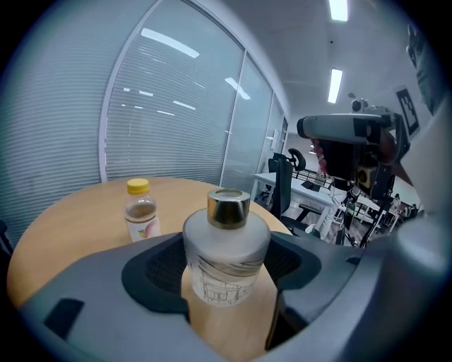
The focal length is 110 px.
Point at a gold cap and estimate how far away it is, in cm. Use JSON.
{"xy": [228, 206], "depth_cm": 6.0}
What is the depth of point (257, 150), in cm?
179.7
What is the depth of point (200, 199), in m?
0.502
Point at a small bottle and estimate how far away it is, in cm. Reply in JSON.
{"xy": [142, 219], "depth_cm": 15.8}
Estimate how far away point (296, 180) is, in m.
1.577
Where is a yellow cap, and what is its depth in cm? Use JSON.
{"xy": [137, 187], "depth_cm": 15.0}
